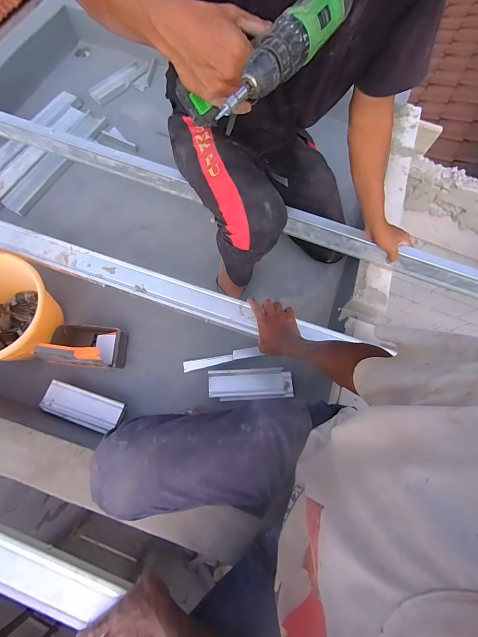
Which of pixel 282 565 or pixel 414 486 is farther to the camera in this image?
pixel 282 565

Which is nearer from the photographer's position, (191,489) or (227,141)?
(191,489)

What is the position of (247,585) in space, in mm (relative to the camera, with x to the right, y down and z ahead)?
(14, 446, 496)

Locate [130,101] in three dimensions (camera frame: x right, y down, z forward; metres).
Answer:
(-0.429, -0.857, 1.170)

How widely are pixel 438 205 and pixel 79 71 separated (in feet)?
5.499

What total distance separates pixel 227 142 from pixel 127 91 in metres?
0.903

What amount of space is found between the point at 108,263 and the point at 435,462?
0.789 meters

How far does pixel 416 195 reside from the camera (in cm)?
137.3

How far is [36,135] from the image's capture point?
0.881 metres

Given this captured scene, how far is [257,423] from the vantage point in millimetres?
462

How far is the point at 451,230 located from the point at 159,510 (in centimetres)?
168.8

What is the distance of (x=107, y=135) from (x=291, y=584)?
4.489ft

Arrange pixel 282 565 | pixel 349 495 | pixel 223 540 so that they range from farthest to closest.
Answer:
pixel 223 540 → pixel 282 565 → pixel 349 495

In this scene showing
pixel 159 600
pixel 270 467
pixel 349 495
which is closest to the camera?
pixel 349 495

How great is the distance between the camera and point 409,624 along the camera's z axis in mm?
151

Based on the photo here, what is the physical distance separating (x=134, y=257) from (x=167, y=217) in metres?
0.185

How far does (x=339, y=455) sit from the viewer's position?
11.72 inches

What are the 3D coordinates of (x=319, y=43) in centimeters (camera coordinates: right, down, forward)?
(8.8, -30.3, 32.7)

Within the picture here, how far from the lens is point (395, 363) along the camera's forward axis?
31.6cm

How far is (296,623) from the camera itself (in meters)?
0.269

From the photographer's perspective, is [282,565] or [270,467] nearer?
[282,565]

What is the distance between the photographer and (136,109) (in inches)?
45.50

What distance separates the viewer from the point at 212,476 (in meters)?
0.403
